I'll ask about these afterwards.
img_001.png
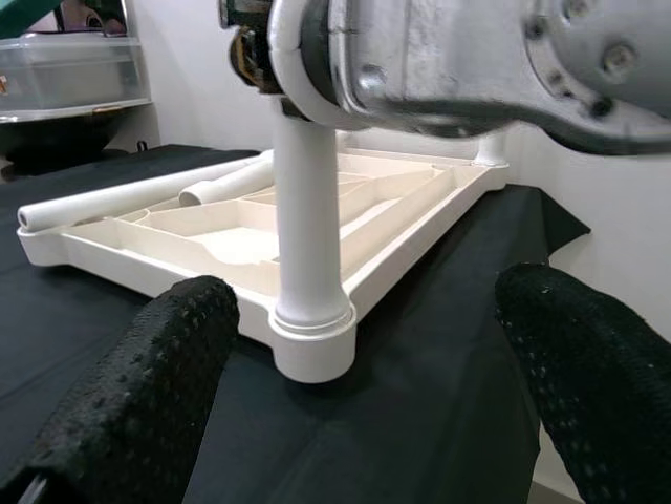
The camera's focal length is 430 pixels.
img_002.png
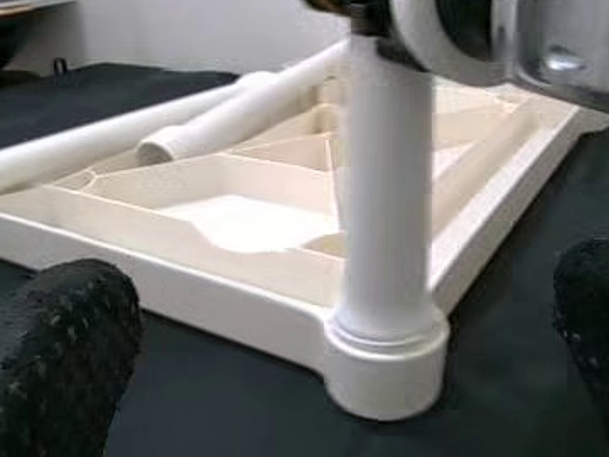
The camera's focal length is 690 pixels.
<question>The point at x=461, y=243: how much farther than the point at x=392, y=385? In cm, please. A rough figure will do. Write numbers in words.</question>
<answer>Nine centimetres.</answer>
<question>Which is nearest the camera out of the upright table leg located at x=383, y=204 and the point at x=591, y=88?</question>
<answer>The point at x=591, y=88.</answer>
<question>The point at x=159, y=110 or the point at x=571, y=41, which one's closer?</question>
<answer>The point at x=571, y=41.</answer>
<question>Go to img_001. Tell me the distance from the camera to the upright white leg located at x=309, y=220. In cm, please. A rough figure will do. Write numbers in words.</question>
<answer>Twenty-two centimetres.</answer>
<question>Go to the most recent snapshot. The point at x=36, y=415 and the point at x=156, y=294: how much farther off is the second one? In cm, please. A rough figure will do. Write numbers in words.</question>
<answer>Thirty centimetres.</answer>
